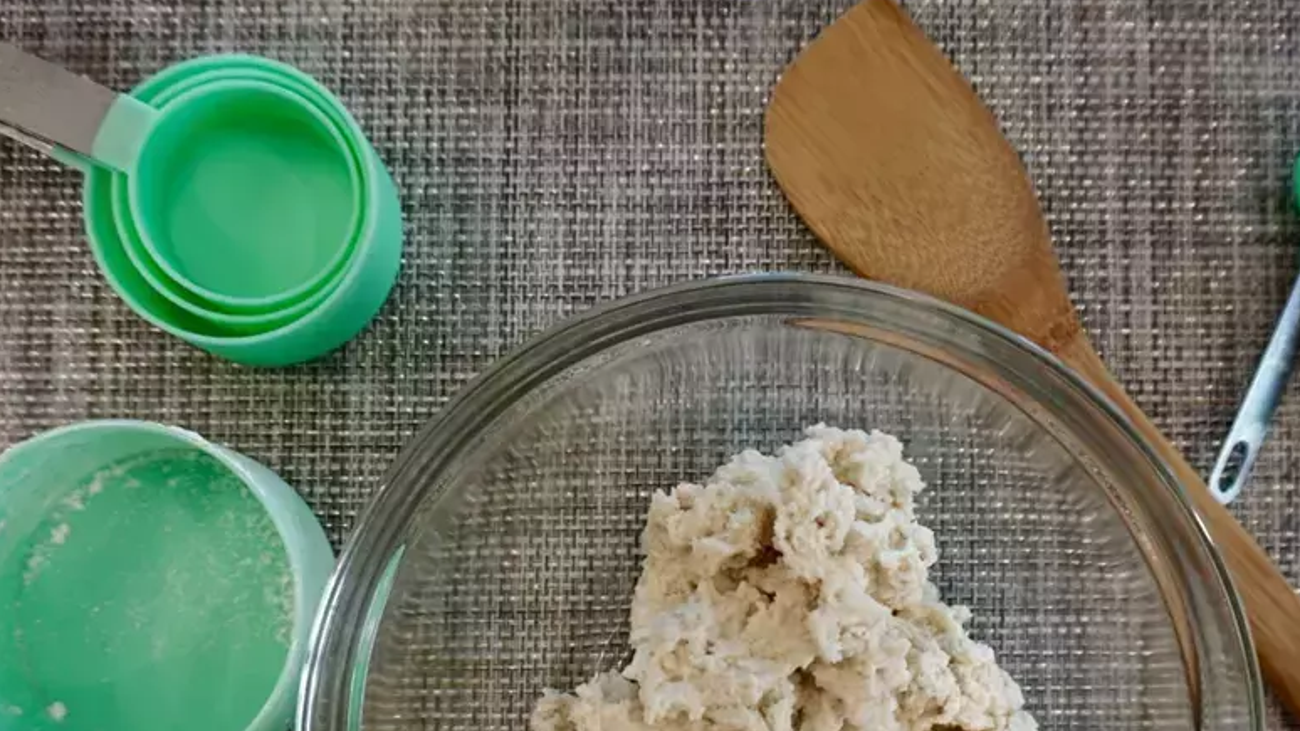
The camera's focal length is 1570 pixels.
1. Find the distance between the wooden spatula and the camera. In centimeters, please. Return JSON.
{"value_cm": 41.2}
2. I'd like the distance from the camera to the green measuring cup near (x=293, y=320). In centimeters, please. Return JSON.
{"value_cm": 39.1}
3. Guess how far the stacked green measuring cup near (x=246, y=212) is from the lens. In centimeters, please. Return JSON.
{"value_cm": 41.3}
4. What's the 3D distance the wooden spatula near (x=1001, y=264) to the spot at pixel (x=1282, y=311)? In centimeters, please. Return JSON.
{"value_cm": 7.7}
